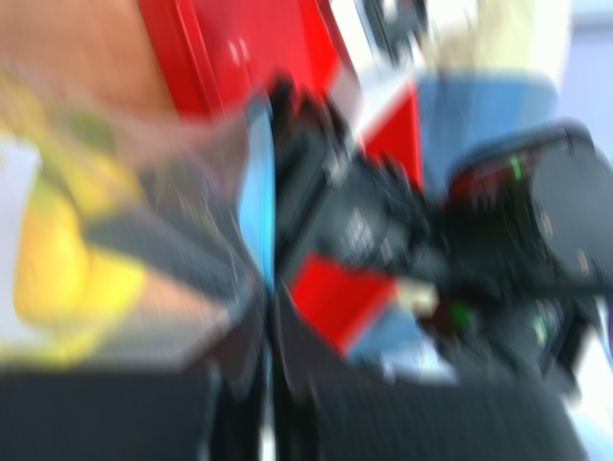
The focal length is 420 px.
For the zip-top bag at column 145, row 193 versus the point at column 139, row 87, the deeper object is the point at column 139, row 87.
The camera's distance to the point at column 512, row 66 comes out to 55.8 cm.
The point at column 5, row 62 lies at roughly 24.9 cm from the camera.
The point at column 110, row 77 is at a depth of 30.7 cm.
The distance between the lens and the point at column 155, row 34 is 31.3 cm.
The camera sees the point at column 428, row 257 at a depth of 22.4 cm.
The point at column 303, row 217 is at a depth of 18.8 cm.
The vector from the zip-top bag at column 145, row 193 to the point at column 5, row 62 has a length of 15.9 cm.
